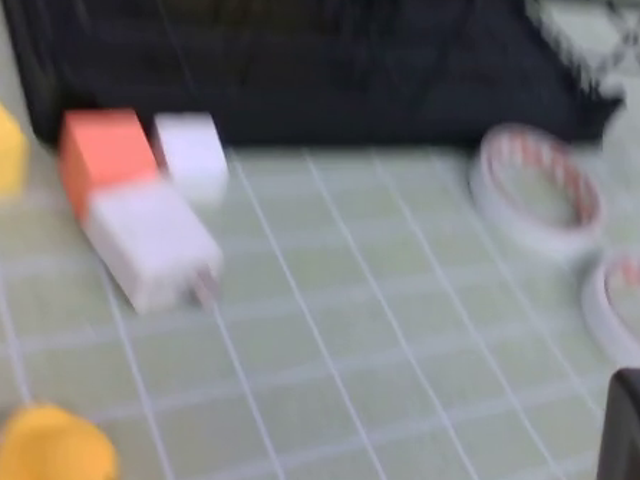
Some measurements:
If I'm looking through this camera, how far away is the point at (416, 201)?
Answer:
56.0 centimeters.
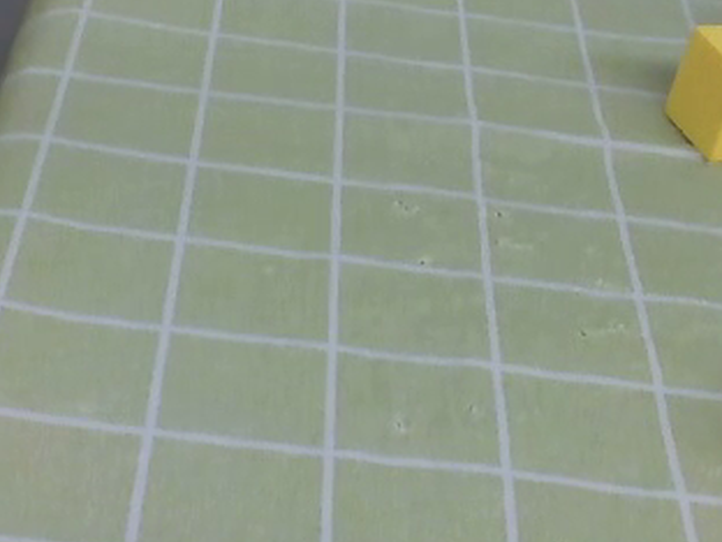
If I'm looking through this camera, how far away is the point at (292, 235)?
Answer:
46.4 centimeters.
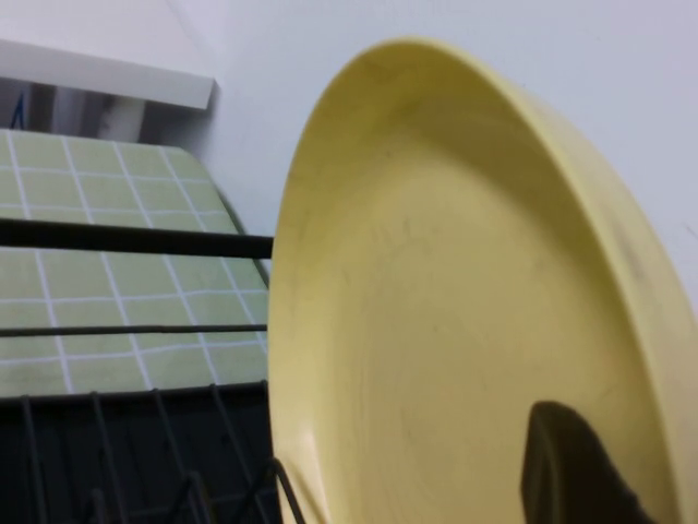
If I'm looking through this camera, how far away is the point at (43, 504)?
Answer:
26.5 centimeters.
